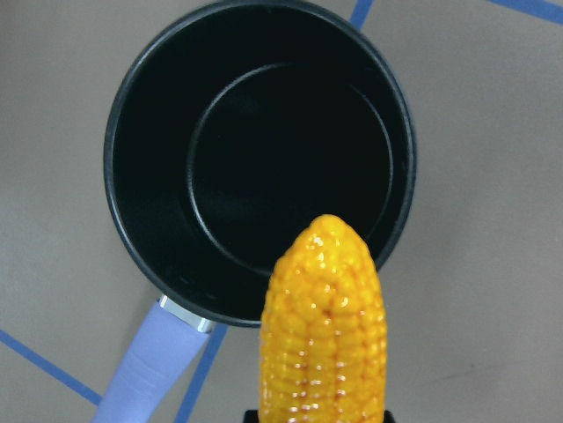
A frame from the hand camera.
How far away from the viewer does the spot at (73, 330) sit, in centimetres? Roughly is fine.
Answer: Around 35 centimetres.
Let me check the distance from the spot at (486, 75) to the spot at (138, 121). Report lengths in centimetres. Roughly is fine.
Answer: Around 22 centimetres.
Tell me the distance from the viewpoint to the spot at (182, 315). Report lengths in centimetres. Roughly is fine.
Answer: Around 23 centimetres.
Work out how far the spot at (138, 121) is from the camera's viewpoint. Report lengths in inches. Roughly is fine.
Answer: Around 10 inches.
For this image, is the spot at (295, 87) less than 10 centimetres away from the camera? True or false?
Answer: False.
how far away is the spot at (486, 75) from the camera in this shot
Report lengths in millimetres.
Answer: Around 257 millimetres.
